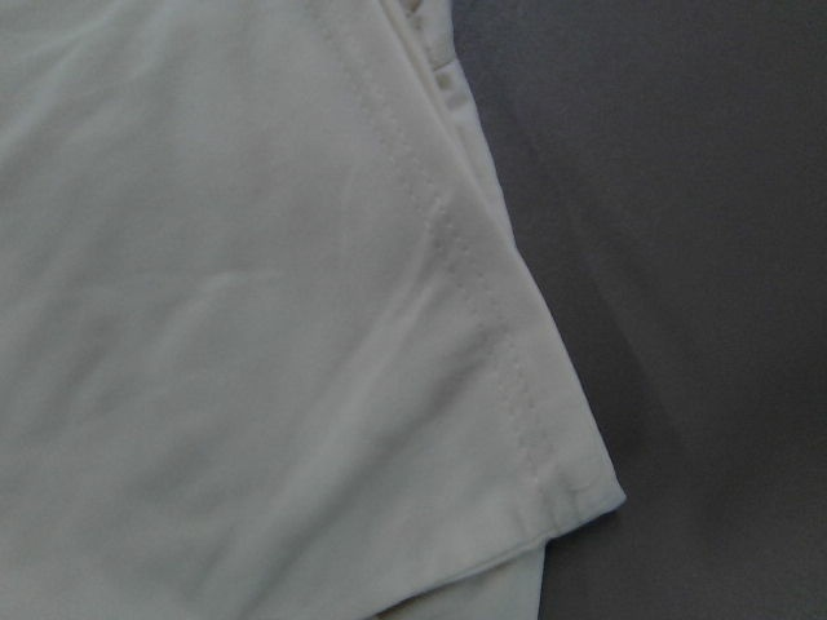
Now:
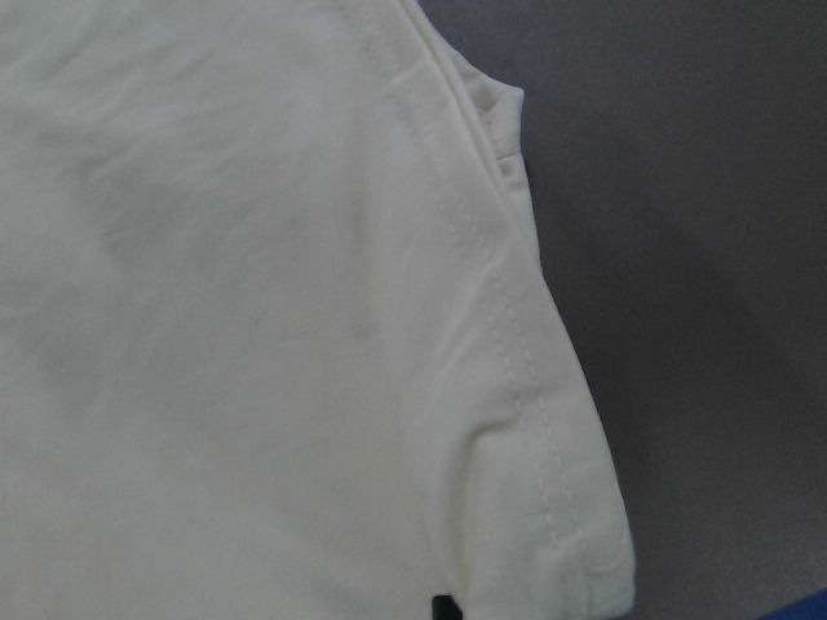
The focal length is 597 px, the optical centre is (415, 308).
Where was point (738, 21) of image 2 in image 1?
out of view
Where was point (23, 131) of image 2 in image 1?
out of view
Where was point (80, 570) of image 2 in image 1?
out of view
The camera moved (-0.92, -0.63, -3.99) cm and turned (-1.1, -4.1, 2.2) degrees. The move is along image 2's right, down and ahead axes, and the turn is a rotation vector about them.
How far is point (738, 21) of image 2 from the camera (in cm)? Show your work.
Same point in image 1: out of view, so can't triangulate
Depth ≈ 19.9 cm
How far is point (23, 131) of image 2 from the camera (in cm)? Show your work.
Same point in image 1: out of view, so can't triangulate
Depth ≈ 22.1 cm
